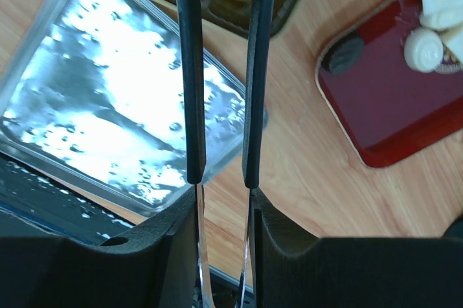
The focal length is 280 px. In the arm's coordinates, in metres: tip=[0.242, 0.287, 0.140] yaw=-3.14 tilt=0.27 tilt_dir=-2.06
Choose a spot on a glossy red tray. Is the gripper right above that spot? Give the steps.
Glossy red tray: pixel (399, 107)
Spot straight below the gripper: (213, 97)
Error right in the picture ≈ 0.184 m
Error up in the picture ≈ -0.021 m
Picture right, in the arm's axes = (cos(yaw), sin(yaw)) = (cos(-3.14), sin(-3.14)) = (-1.000, -0.002)
Picture up, in the arm's axes = (-sin(yaw), cos(yaw)) = (0.002, -1.000)
Move = error right × picture right + error up × picture up = 0.184 × (-1.000, -0.002) + (-0.021) × (0.002, -1.000) = (-0.184, 0.021) m
New position = tip + move = (0.242, 0.287) + (-0.184, 0.021) = (0.058, 0.308) m
Length of the move = √((-0.184)² + 0.021²) = 0.185 m
Lined up (within 0.02 m)? 0.185 ≥ 0.02, so no
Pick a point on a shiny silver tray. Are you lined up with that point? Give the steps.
Shiny silver tray: pixel (83, 118)
Spot straight below the gripper: (213, 97)
Error right in the picture ≈ -0.113 m
Error up in the picture ≈ -0.014 m
Picture right, in the arm's axes = (cos(yaw), sin(yaw)) = (cos(-3.14), sin(-3.14)) = (-1.000, -0.002)
Picture up, in the arm's axes = (-sin(yaw), cos(yaw)) = (0.002, -1.000)
Move = error right × picture right + error up × picture up = -0.113 × (-1.000, -0.002) + (-0.014) × (0.002, -1.000) = (0.113, 0.014) m
New position = tip + move = (0.242, 0.287) + (0.113, 0.014) = (0.355, 0.301) m
Length of the move = √(0.113² + 0.014²) = 0.114 m
Lined up (within 0.02 m)? 0.114 ≥ 0.02, so no
